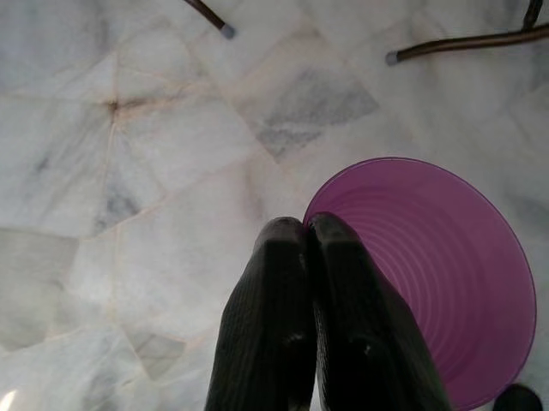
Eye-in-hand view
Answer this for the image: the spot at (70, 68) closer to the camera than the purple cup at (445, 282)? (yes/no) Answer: no
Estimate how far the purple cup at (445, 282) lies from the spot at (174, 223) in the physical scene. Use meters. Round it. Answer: It comes to 0.70 meters.
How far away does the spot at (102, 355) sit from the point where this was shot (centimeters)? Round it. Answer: 74 centimeters.
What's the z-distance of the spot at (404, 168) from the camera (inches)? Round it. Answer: It's about 5 inches away.
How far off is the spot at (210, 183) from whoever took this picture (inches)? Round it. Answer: The depth is 31 inches.
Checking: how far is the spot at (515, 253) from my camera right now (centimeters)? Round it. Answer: It's about 11 centimeters away.
